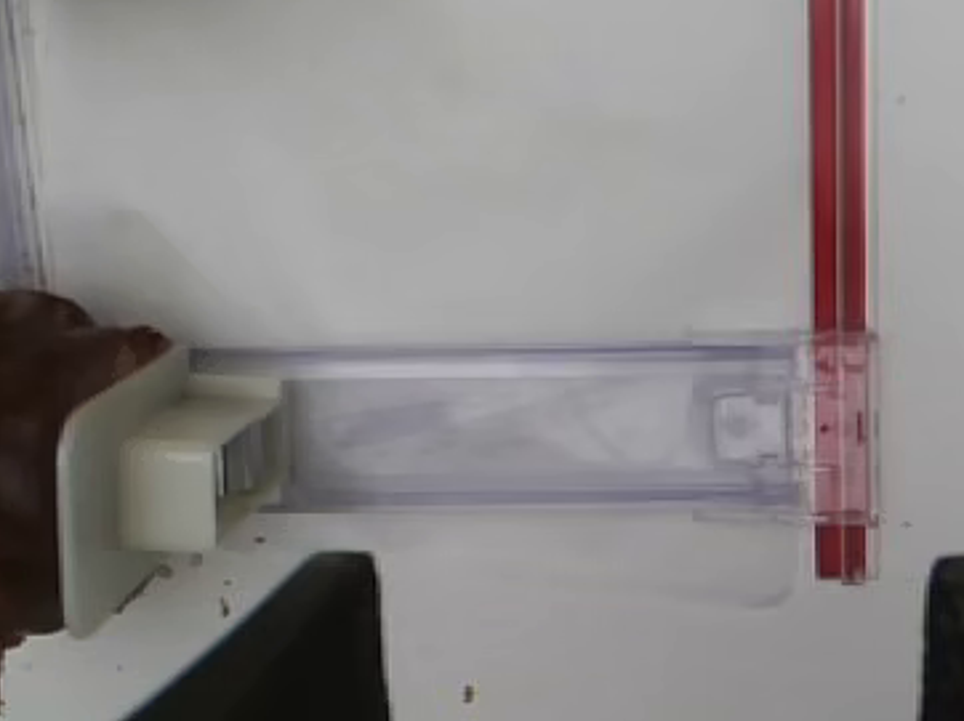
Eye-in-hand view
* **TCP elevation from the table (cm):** 13.8
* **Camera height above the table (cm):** 24.9
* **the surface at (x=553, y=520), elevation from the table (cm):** 0.0
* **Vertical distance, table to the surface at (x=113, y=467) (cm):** 4.9
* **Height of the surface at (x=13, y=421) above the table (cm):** 5.8
